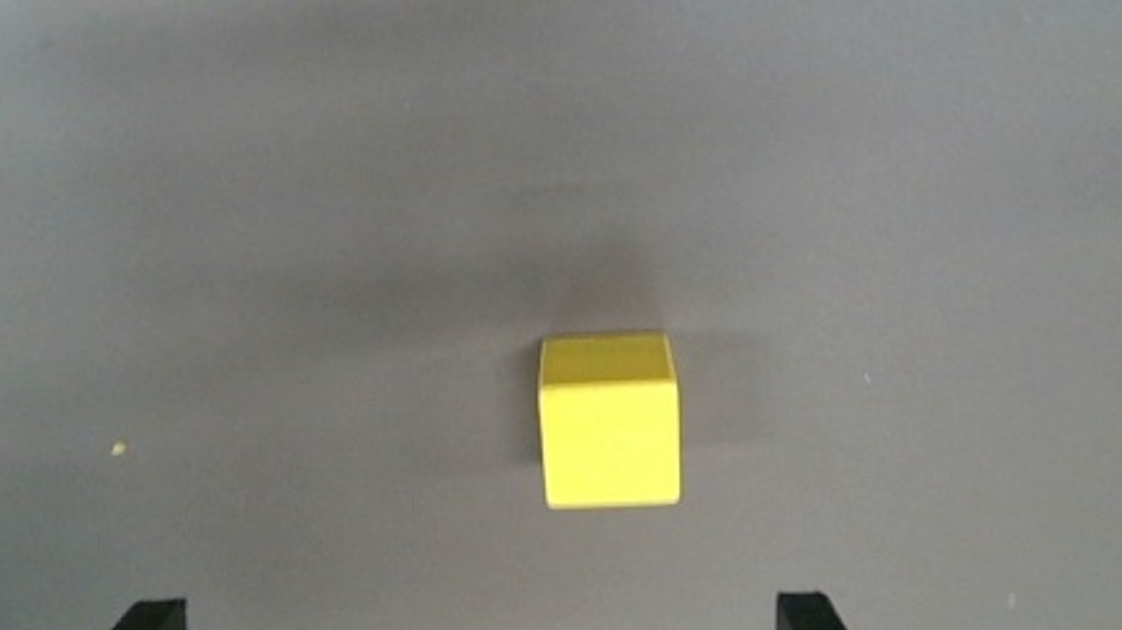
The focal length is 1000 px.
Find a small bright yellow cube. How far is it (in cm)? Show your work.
Location: (608, 389)
Edge pixels: (606, 336), (612, 506)
Span in the image = √((612 − 606)² + (506 − 336)²) = 170 px
Physical span ≈ 6.4 cm
Depth = focal length × physical span / span in the image = 1000 × 6.4 / 170 = 37.6 cm
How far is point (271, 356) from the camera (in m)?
0.40
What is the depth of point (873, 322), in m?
0.39
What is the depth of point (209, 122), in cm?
37.2
